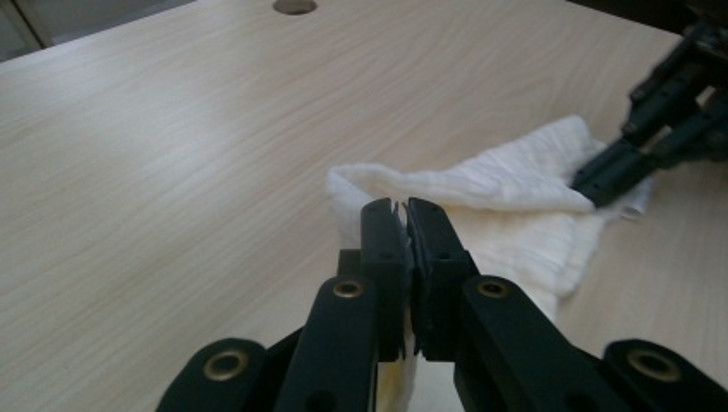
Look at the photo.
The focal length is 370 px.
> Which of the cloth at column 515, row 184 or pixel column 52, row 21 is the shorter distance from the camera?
The cloth at column 515, row 184
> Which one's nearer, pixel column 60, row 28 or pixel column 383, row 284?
Pixel column 383, row 284
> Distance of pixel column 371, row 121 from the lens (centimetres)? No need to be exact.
29 centimeters
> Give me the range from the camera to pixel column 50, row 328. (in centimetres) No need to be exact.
17 centimeters
